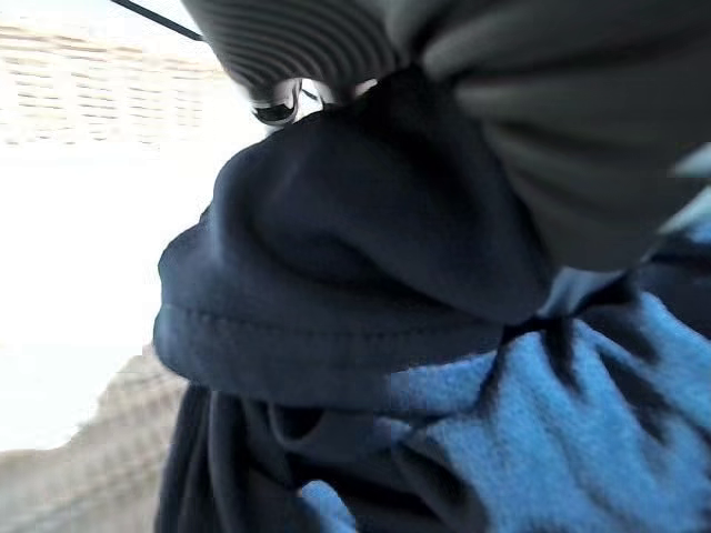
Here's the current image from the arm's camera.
Operator: What distance separates the spot at pixel <400, 53> from the camera?
Robot: 65 millimeters
Operator: What distance separates the spot at pixel <464, 350> from the camera?
Robot: 70 millimeters
Operator: What distance separates the spot at pixel <417, 337> from the camera?
Robot: 68 millimeters
Operator: What distance separates the spot at pixel <572, 172> from the camera?
Robot: 55 millimeters
Operator: What distance separates the spot at pixel <316, 144> from the camera?
Robot: 70 millimeters
Operator: What distance separates the spot at pixel <394, 405> from the camera?
Robot: 69 millimeters
Operator: Checking: how far is the spot at pixel <567, 18> from my camera right now?
Robot: 39 millimeters
